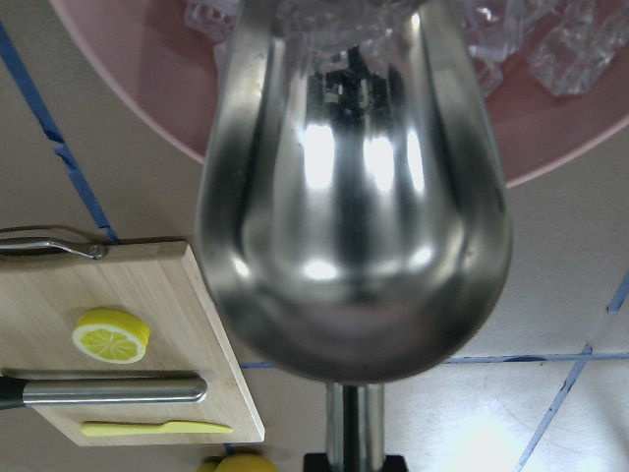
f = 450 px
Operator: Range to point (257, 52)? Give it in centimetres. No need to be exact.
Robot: 13 cm
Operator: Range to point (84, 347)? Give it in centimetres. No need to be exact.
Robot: 38 cm
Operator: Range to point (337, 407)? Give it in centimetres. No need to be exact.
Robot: 12 cm
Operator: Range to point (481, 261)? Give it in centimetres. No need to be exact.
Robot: 14 cm
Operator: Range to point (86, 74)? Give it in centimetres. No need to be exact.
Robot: 25 cm
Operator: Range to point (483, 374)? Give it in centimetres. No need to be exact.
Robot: 46 cm
